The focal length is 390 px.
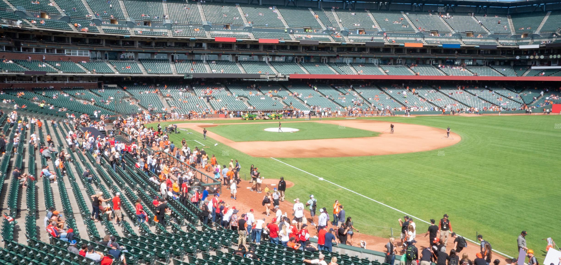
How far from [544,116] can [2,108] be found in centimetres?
7837

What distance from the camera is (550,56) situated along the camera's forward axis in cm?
7888

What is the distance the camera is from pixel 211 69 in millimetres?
71688

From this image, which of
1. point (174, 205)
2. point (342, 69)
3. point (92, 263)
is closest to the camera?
point (92, 263)

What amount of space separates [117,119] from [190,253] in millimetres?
38003

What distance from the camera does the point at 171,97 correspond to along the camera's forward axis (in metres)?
66.1

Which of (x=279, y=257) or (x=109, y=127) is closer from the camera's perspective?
(x=279, y=257)

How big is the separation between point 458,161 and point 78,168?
89.9 ft

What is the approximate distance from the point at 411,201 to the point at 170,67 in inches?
2271

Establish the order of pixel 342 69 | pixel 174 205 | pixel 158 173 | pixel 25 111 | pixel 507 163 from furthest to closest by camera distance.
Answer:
pixel 342 69 > pixel 25 111 > pixel 507 163 > pixel 158 173 > pixel 174 205

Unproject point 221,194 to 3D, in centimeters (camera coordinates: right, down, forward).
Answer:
(-346, 361, 2264)

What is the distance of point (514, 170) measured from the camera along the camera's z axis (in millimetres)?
27719

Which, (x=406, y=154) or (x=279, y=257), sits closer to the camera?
(x=279, y=257)

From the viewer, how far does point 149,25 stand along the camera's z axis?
233 ft

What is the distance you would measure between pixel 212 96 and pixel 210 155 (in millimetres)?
37221

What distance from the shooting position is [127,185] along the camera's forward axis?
21219 mm

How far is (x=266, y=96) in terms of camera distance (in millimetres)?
71812

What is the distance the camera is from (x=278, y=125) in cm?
5481

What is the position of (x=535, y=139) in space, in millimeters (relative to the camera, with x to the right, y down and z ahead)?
(27116, 693, 41156)

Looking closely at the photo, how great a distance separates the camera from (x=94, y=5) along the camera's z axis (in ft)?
229

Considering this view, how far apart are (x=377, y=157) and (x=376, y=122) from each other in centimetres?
2699

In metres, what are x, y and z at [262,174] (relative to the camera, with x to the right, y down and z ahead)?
(-1.26, 2.94, 27.25)
